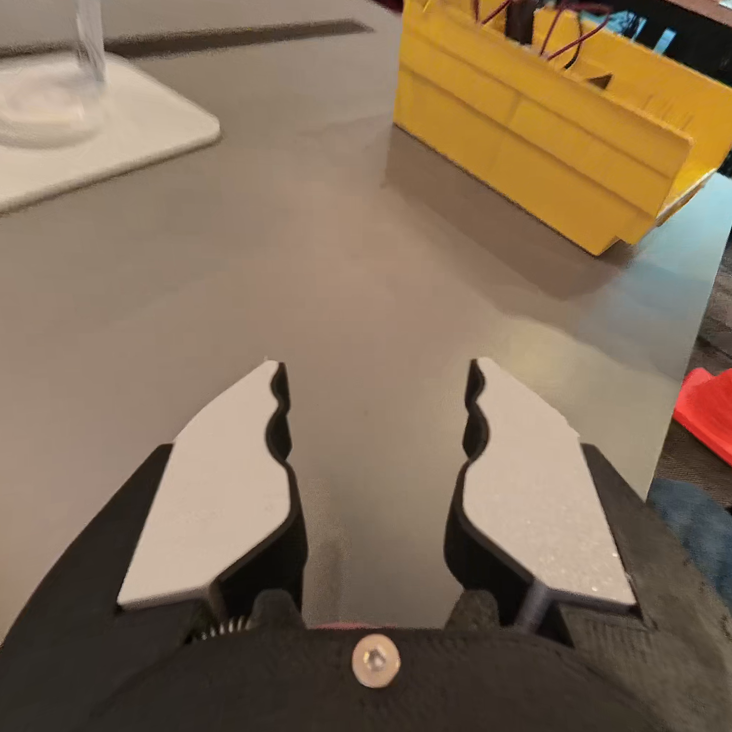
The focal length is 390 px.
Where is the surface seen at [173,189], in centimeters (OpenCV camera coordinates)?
(-14.0, -12.7, 30.1)

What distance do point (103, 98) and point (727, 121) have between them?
0.580m

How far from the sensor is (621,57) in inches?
16.88

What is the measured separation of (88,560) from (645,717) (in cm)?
8.2

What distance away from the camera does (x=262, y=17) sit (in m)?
0.566

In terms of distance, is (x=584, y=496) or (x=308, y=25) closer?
(x=584, y=496)

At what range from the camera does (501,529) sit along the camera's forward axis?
2.63 inches

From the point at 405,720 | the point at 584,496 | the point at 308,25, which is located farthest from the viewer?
the point at 308,25

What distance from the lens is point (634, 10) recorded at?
129.0cm

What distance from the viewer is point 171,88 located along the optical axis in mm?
394

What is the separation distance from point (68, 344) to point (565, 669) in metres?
0.246

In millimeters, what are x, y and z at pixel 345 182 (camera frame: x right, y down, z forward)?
(-16, -158, 353)

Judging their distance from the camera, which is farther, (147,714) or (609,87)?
(609,87)

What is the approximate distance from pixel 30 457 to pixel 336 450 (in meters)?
0.132

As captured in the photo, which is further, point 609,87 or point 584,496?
point 609,87

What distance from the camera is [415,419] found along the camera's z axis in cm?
21.4

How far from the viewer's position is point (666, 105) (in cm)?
41.7

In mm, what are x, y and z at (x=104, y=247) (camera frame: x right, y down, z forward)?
(-162, -71, 253)

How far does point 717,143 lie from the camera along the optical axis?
39.9 cm

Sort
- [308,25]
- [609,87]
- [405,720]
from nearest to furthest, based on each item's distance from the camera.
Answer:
[405,720], [609,87], [308,25]

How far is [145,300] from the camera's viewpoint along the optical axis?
23.4 centimetres

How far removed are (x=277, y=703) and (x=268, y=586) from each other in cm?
2.7

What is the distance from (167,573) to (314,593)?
111mm
